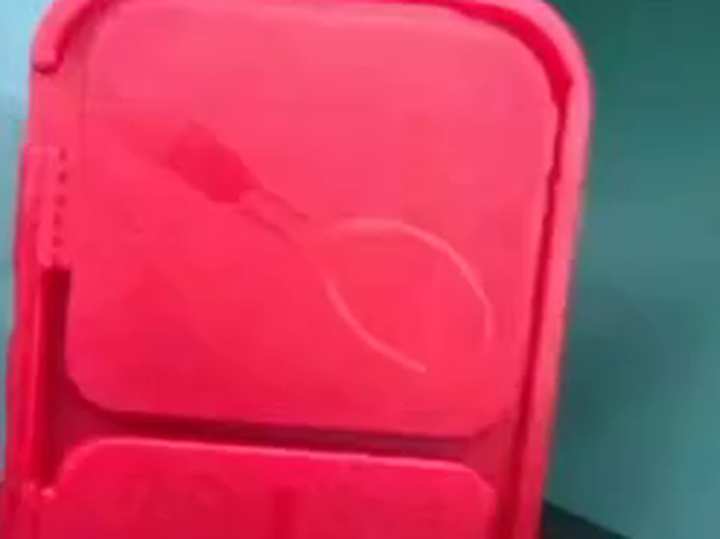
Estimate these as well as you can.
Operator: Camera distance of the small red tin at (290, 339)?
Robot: I'd say 8 centimetres.
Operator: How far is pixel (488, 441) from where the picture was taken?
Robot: Close to 8 centimetres.
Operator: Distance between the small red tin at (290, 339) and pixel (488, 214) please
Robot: Around 2 centimetres.
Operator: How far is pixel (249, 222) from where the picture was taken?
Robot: Around 8 centimetres.
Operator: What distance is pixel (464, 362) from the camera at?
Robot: Approximately 8 centimetres.
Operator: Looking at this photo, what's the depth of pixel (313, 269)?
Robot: Maybe 8 centimetres.
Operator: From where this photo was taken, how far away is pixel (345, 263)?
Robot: It's 8 centimetres away.
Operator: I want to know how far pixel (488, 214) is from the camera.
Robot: Roughly 8 centimetres.
